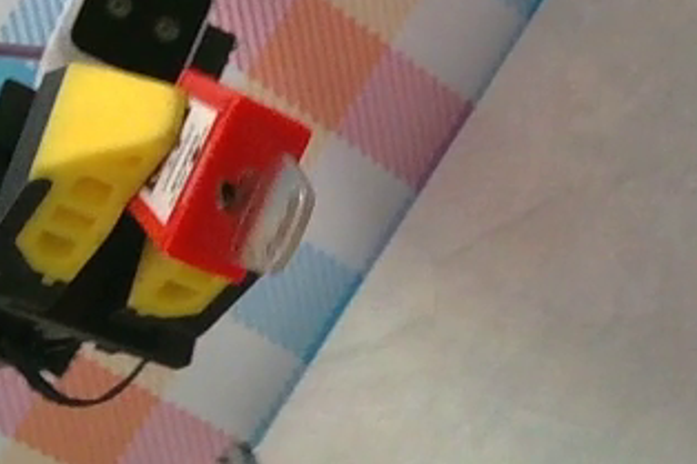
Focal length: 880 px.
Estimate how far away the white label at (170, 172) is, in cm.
19.9
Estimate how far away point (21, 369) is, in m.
0.316
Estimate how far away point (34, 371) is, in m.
0.318
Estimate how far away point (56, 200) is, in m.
0.215
